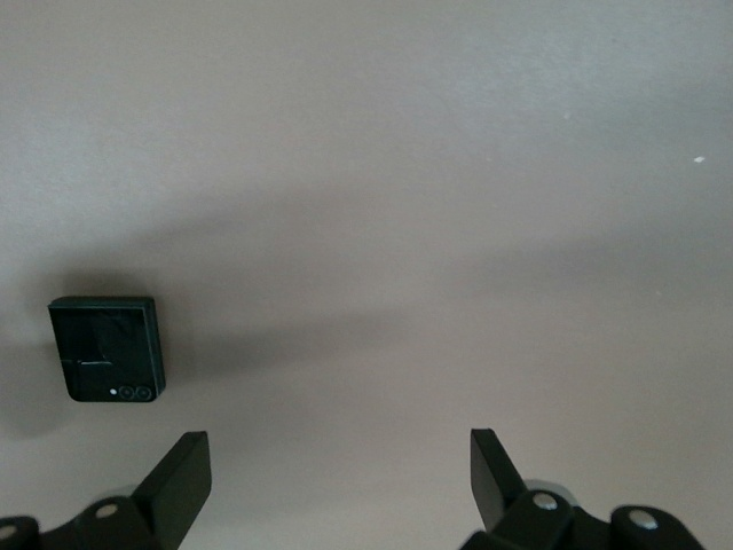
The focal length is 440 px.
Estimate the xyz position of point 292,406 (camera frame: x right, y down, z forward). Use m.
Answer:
(-0.063, 0.106, 0.362)

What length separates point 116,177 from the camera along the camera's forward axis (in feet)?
1.01

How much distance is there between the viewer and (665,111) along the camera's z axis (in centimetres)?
29.4

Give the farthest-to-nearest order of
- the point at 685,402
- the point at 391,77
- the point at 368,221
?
the point at 685,402, the point at 368,221, the point at 391,77

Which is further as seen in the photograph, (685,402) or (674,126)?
(685,402)

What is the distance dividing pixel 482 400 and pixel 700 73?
274mm

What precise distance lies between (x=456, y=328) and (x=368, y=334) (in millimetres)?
68

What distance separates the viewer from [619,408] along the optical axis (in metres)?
0.36

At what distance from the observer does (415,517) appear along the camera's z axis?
0.40 metres

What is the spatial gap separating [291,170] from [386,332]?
0.14 m

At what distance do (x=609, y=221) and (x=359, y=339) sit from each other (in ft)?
0.67

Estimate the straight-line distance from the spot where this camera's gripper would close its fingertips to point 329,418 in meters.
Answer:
0.21

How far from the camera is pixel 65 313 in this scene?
1.034 feet

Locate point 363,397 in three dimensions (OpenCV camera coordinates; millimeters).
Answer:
(-5, 97, 359)

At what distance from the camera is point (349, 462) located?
378mm

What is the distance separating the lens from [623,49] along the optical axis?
0.28 meters

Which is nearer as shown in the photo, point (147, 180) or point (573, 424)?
point (147, 180)

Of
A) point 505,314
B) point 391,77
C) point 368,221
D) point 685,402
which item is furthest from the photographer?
point 685,402

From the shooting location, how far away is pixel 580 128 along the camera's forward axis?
0.30 metres

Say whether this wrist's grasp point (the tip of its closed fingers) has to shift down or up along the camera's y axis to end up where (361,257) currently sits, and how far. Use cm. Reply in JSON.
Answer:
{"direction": "up", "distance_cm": 7.4}

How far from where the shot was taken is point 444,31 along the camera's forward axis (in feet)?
0.92

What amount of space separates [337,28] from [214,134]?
0.11 m

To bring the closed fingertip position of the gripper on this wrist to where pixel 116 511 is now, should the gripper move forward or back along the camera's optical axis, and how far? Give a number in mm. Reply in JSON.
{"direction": "back", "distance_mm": 61}

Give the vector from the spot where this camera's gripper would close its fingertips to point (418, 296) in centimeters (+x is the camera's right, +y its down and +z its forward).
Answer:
(4.8, -4.5, 16.9)

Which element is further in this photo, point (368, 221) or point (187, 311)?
point (187, 311)

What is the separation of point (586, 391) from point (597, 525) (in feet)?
0.93

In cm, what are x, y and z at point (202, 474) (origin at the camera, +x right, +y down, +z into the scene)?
(-5.5, 6.5, 14.4)
